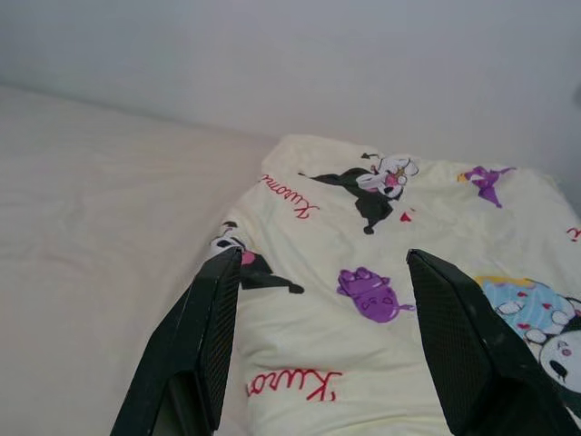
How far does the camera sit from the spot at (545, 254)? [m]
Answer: 0.612 metres
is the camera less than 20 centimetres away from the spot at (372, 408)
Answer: nope
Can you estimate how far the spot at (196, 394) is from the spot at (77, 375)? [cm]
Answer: 47.6 centimetres
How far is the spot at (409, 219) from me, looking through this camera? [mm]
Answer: 676 millimetres
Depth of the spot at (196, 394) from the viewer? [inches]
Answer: 2.7 inches
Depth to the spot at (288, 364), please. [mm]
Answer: 412 millimetres
